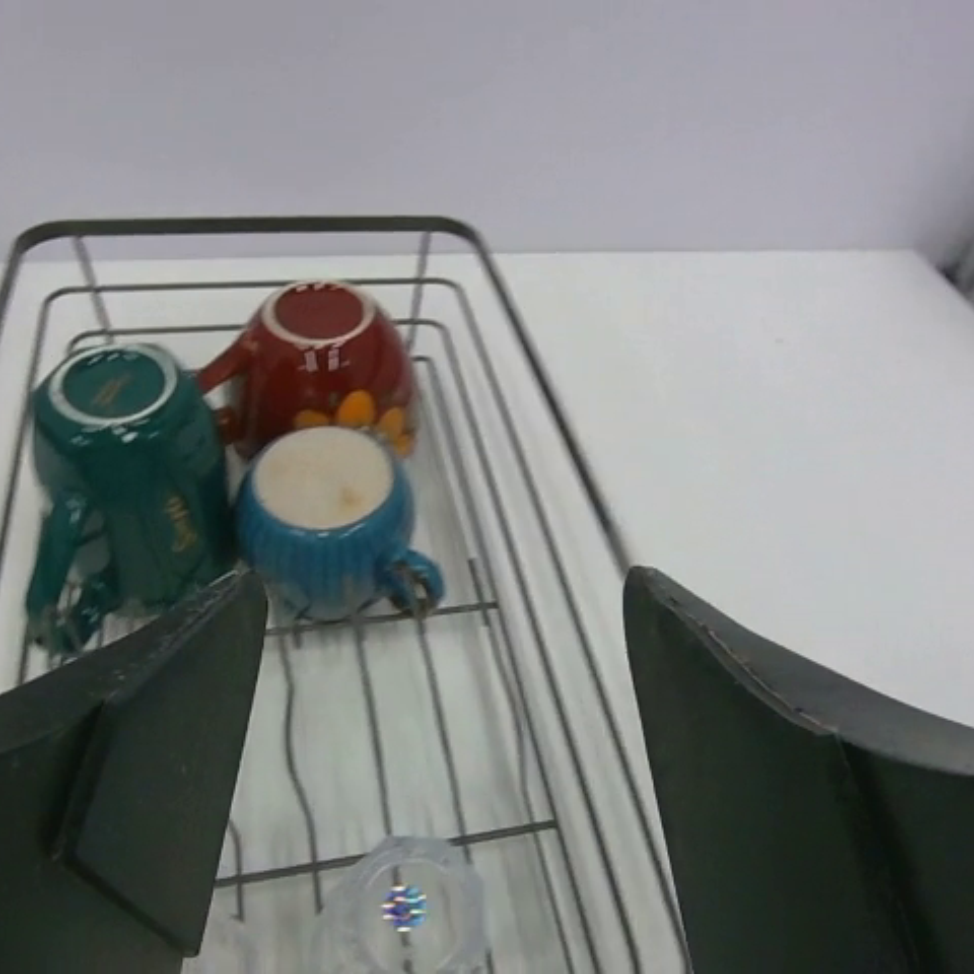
how far away is the teal mug at (130, 465) from the camera in this shot
about 30.7 centimetres
What would you say the width of the teal mug at (130, 465) is?
about 7.3 centimetres
How about the dark-blue cup at (325, 502), does it exceed 3.6 centimetres across?
yes
Length of the teal mug at (130, 465)?
about 11.6 centimetres
Say the depth of the dish rack.
about 37.8 centimetres
